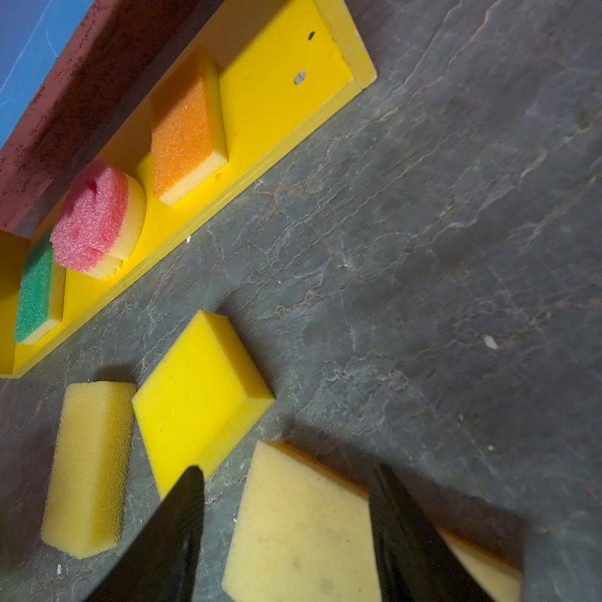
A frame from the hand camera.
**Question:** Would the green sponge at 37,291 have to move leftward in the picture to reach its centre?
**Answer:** no

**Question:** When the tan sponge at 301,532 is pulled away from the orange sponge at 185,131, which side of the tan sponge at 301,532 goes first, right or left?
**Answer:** right

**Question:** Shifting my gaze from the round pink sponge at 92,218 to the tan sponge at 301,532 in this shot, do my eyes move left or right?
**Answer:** right

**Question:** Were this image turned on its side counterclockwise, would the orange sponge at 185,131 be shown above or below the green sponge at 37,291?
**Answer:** above

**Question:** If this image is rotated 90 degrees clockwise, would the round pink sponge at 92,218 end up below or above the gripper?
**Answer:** above

